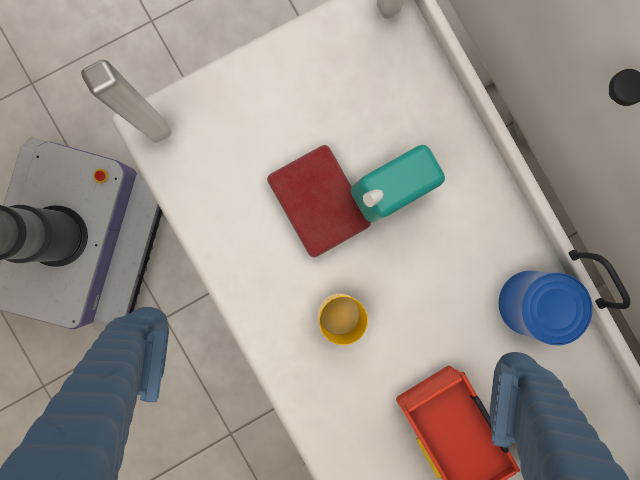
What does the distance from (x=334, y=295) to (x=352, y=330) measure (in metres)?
0.094

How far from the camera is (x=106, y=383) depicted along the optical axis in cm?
16.5

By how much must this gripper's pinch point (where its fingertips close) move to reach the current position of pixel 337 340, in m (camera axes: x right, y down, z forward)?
(0.030, 0.124, 0.682)

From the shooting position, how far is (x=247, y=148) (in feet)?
3.388

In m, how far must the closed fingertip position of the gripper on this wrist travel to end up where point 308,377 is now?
0.768

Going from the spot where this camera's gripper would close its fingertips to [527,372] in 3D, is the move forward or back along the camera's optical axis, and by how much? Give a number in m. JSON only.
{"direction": "back", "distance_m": 0.031}

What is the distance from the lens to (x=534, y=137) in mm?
1303

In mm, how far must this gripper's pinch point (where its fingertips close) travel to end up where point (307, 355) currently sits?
757

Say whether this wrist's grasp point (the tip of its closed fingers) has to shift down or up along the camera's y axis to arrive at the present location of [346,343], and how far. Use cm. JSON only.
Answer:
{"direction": "down", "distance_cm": 12.5}

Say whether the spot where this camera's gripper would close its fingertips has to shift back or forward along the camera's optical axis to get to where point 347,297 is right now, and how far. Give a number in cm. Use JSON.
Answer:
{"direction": "forward", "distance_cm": 74.1}

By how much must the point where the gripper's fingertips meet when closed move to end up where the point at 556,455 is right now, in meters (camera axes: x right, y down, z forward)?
(0.068, -0.011, -0.143)

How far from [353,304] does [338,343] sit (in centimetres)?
11.3

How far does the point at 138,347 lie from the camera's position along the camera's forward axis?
22.7 centimetres

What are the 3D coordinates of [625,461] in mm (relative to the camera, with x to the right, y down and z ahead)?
(667, 484, 1065)

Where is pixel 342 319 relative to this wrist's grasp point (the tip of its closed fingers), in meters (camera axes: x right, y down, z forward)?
(0.043, 0.091, 0.740)

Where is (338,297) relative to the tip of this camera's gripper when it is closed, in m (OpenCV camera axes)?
(0.031, 0.034, 0.654)

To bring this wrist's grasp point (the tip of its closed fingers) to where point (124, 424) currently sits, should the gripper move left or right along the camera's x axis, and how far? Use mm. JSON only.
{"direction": "left", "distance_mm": 66}

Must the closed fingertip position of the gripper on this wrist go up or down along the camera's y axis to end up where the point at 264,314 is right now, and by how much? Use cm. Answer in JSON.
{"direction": "down", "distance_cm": 8.0}

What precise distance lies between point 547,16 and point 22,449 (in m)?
1.188

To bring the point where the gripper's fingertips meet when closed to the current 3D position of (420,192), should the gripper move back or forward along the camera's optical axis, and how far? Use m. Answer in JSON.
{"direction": "forward", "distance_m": 0.632}
